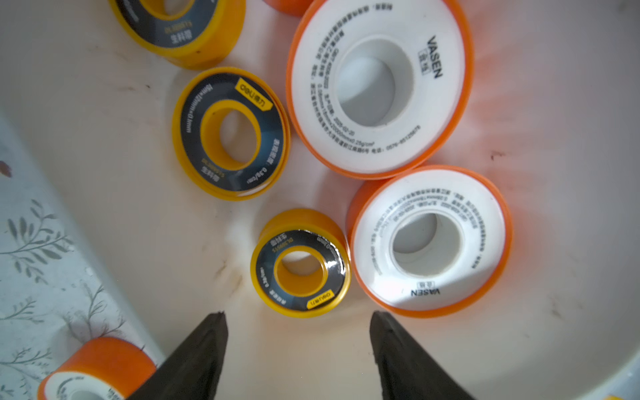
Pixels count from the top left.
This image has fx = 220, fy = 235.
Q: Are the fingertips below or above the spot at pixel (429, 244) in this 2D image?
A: below
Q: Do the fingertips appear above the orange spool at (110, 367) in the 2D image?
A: yes
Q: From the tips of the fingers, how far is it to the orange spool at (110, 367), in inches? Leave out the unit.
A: 6.1
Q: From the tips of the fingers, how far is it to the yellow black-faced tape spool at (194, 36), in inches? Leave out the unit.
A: 4.8
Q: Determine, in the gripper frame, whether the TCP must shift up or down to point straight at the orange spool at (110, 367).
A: down
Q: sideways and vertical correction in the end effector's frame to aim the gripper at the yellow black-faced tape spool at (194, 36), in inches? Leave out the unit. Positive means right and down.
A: (-1.8, -4.0)
